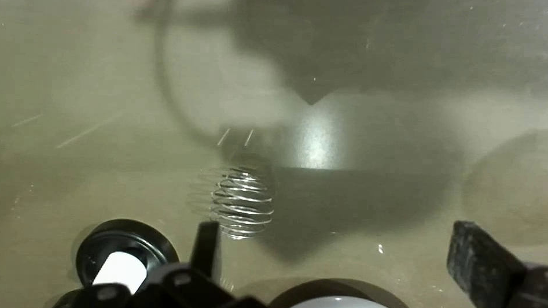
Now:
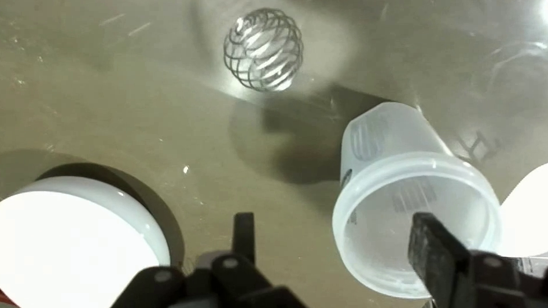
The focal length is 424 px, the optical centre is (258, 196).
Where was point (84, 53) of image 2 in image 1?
[305, 178]
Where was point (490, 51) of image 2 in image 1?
out of view
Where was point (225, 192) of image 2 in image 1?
hidden
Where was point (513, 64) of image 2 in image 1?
out of view
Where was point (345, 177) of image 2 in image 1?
out of view
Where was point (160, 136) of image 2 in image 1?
[388, 235]
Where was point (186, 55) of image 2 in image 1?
[407, 151]
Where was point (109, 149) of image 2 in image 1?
[336, 261]
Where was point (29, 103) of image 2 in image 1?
[254, 238]
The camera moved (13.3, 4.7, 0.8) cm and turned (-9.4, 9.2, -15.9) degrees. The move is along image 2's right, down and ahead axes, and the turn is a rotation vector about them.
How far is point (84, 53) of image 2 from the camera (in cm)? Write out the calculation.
In image 1: (305, 178)
Lens distortion: small
With the camera's turn undone = (305, 178) rotated by (9.4, -9.2, 15.9) degrees = (251, 113)
Parallax in x = 251 - 84 = 167 px
Pixels from centre = 251 - 258 = -7 px
Depth = (focal length × move right - pixels from centre × move ahead) / parallax = (424 × 13.3 - (-7) × 0.8) / 167 = (5639.2 - (-5.6)) / 167 = 5644.8 / 167 = 33.8 cm
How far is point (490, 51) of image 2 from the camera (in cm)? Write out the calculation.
In image 1: out of view, so can't triangulate
Depth by eye ≈ 30.6 cm
